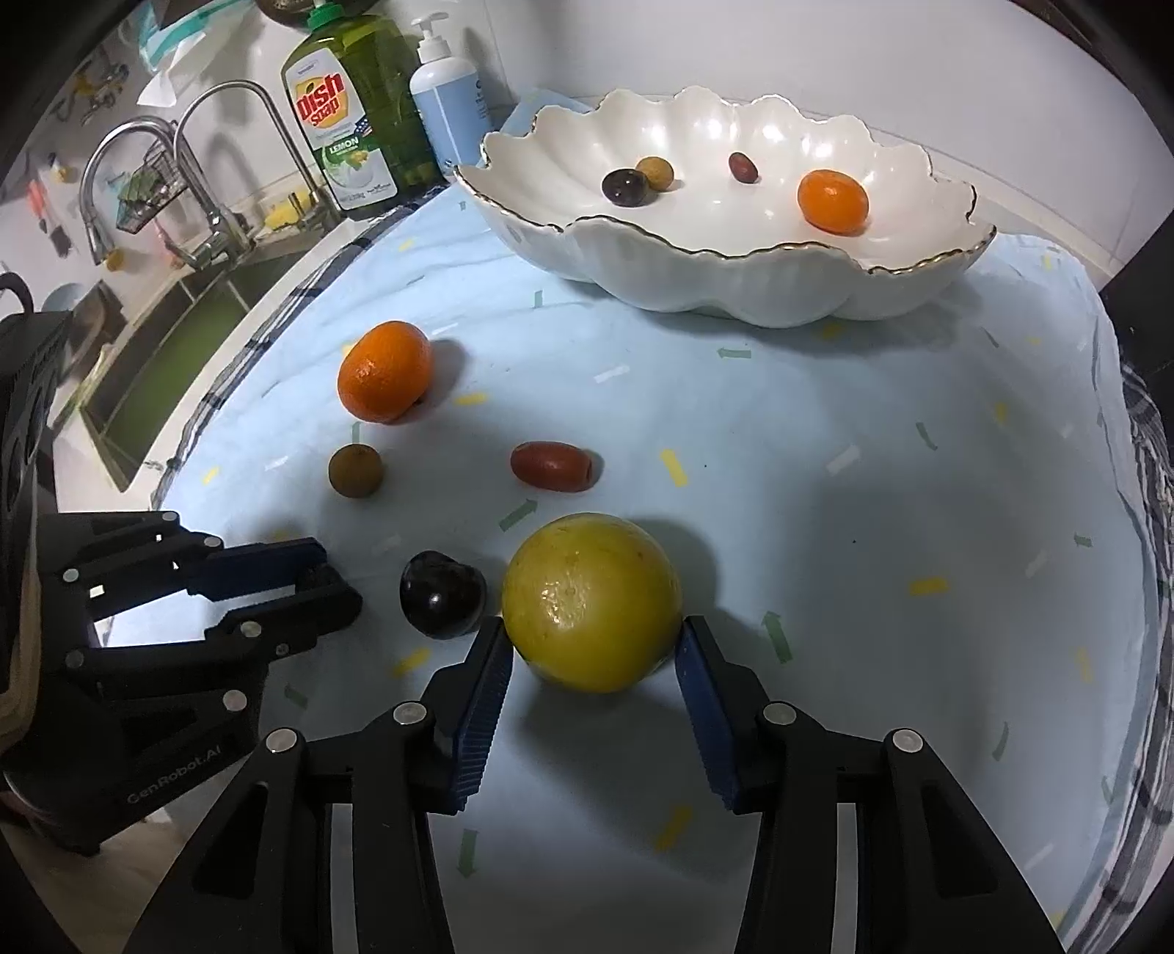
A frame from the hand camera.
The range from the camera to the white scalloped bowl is 5in.
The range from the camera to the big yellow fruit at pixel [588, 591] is 4in.
